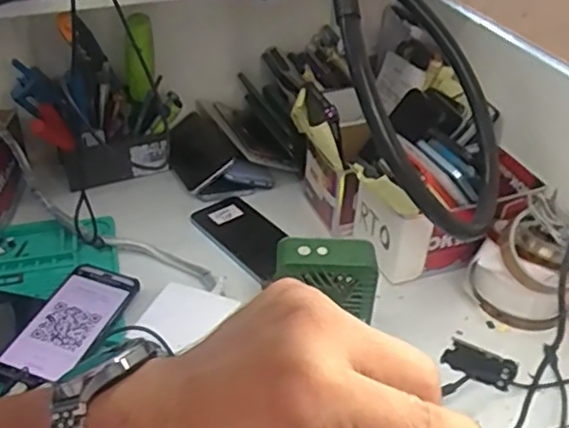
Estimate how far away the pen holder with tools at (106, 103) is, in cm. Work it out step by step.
Edge pixels: (74, 22), (168, 167)
Physical span ≈ 22.9 cm
Span in pixels = √((168 - 74)² + (167 - 22)²) = 173 px
Focal length ≈ 630 px
Depth = focal length × physical span / span in pixels = 630 × 22.9 / 173 = 83.4 cm
